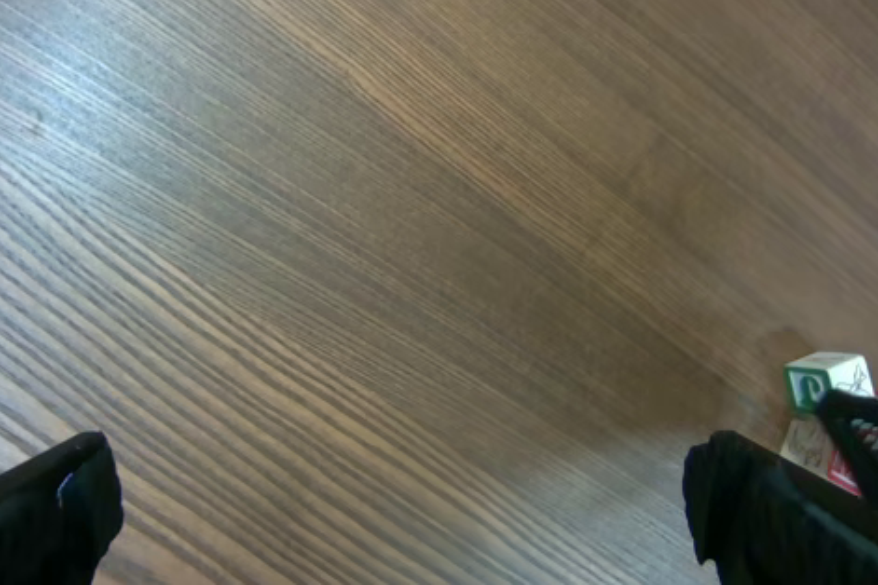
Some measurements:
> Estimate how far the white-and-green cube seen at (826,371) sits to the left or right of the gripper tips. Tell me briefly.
238 mm right, more or less.
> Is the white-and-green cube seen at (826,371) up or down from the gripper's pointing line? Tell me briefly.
It's down.
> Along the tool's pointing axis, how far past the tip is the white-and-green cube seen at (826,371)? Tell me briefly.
Still 208 mm.
